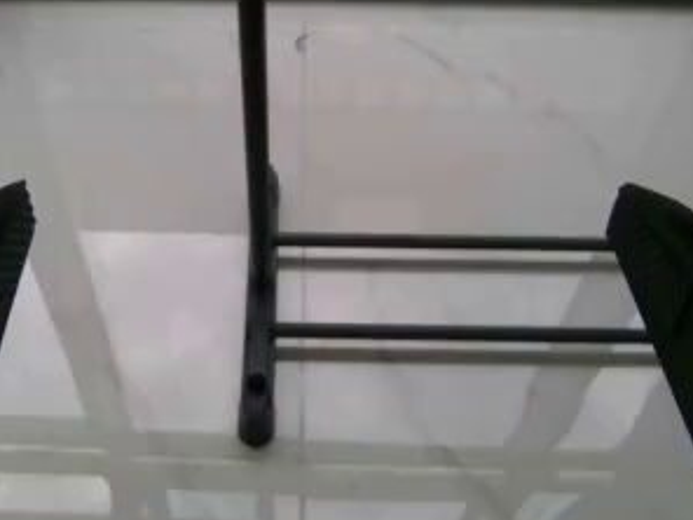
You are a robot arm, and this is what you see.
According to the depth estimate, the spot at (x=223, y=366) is ninety-one centimetres from the camera.
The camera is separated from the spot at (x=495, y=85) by one hundred twenty-nine centimetres.
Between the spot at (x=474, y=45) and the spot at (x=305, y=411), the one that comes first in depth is the spot at (x=305, y=411).
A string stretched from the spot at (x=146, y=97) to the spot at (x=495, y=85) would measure fifty-eight centimetres.
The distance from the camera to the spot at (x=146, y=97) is one hundred twenty centimetres.
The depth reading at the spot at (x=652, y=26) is one hundred forty-three centimetres.
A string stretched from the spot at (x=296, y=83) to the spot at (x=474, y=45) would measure thirty-three centimetres.
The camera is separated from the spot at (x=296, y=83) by one hundred twenty-five centimetres.
